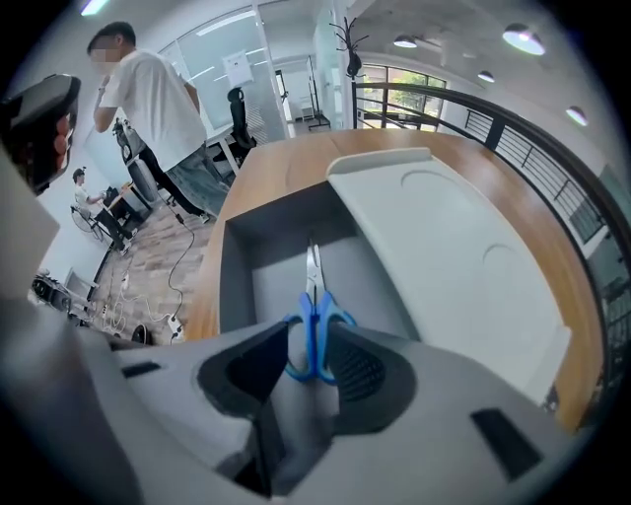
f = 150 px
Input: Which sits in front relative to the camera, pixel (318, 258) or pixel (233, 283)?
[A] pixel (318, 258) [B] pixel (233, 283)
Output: [B]
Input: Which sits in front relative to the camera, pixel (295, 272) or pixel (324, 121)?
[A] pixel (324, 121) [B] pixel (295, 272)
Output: [B]
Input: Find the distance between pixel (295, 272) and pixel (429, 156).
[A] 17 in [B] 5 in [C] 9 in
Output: [C]
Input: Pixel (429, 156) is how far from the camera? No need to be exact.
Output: 5 in
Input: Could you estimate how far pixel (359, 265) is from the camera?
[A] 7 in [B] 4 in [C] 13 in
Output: [A]
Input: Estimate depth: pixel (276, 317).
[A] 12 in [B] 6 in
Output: [B]
